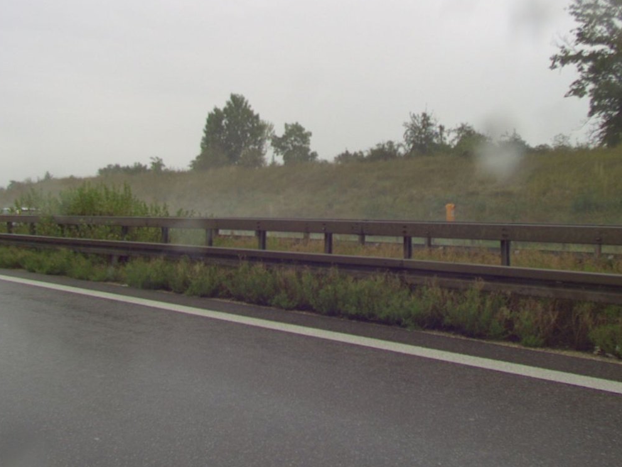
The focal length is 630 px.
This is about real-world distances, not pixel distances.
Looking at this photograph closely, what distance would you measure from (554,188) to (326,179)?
18.8 m

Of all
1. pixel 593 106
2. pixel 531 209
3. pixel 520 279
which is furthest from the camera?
pixel 593 106

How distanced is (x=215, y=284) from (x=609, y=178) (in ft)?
92.5

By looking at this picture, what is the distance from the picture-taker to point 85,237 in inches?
504

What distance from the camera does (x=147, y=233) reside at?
12.0m

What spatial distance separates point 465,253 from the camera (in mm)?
9260

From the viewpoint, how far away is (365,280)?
801 cm

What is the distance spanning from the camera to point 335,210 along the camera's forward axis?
4002 centimetres

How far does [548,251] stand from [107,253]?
8058mm

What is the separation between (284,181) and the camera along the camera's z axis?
49607 mm

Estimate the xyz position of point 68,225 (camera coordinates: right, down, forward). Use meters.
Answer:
(-5.30, -0.17, 13.68)

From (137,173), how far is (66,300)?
2378 inches

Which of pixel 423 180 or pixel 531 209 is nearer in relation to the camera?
pixel 531 209

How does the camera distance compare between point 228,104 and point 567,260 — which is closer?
point 567,260

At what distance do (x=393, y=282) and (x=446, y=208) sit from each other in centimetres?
2312

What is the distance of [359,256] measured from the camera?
983 cm

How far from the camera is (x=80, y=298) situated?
489 inches

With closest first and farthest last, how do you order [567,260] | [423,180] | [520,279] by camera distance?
[520,279]
[567,260]
[423,180]

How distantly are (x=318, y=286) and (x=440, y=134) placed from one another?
7024 cm

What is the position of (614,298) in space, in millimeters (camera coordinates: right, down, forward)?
(2922, 600, 6120)

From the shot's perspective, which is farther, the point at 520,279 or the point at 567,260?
the point at 567,260

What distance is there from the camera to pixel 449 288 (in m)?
7.51

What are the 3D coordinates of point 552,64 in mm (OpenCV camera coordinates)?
(18552, -12614, 47563)
